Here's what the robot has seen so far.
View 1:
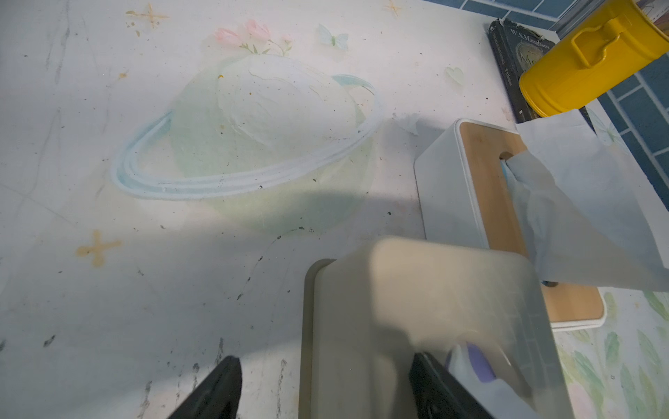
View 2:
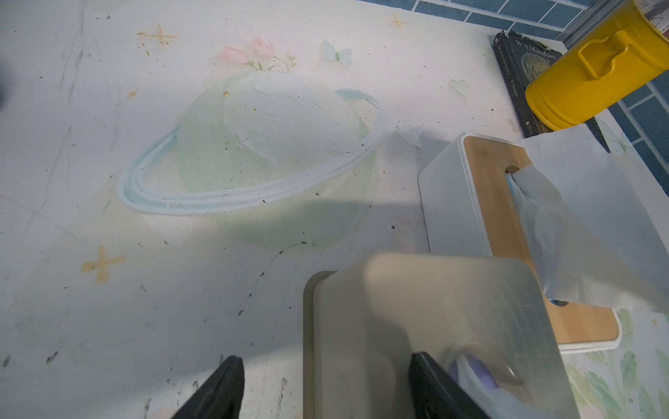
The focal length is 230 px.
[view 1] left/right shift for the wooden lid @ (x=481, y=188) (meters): right 0.13
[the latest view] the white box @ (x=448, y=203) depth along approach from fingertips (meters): 0.14
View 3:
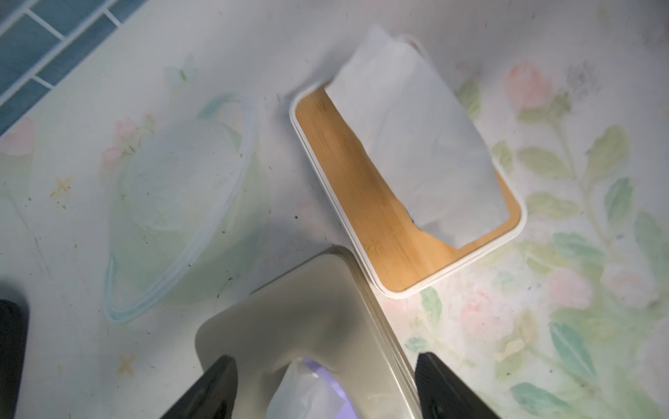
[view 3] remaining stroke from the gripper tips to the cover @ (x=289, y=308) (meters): 0.04
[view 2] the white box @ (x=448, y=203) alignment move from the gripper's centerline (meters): right 0.11 and up 0.01
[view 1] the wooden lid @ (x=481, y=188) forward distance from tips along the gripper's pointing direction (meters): 0.12
